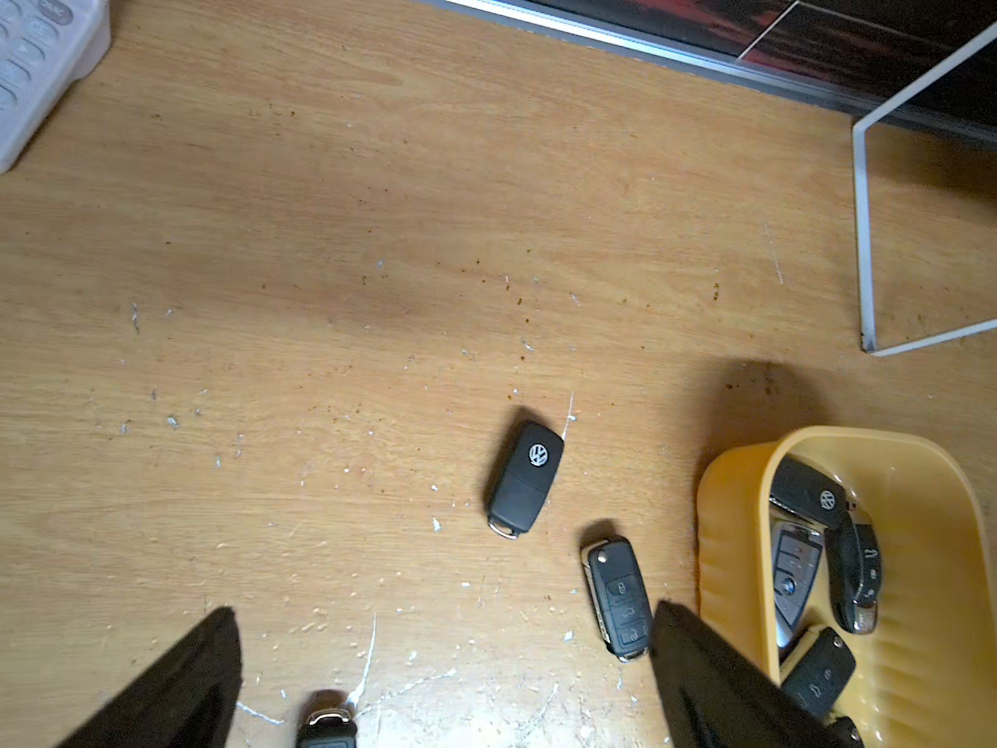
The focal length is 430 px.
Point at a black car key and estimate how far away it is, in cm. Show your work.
Position in the image: (609, 558)
Edges: (593, 606), (645, 592)
Size in pixels = sqrt((645 - 593)^2 + (606 - 592)^2) = 54 px
True size ≈ 3.4 cm
Depth = focal length * true size / size in pixels = 430 * 3.4 / 54 = 27.1 cm
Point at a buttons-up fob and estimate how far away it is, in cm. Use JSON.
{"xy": [820, 666], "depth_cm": 28.3}
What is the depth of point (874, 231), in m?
0.384
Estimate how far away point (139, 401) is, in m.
0.245
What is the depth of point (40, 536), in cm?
22.6
